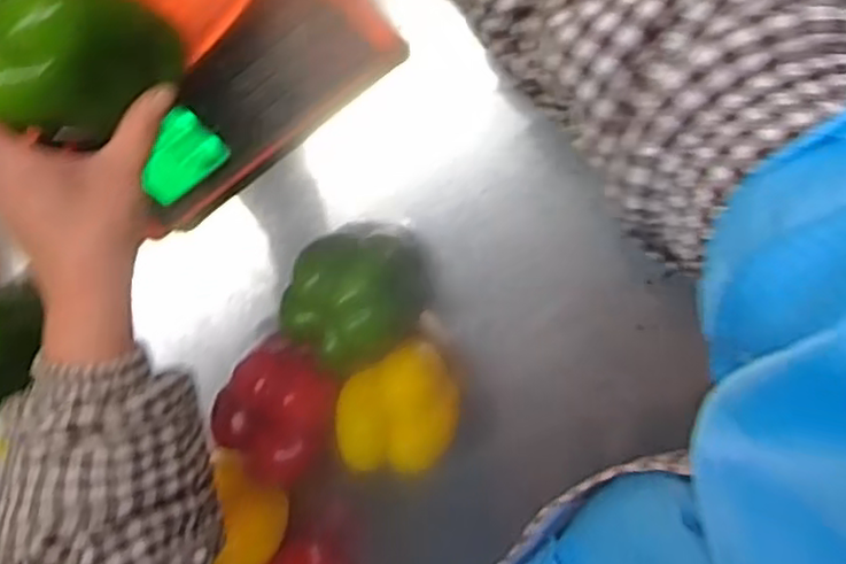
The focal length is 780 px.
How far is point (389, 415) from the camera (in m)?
0.468
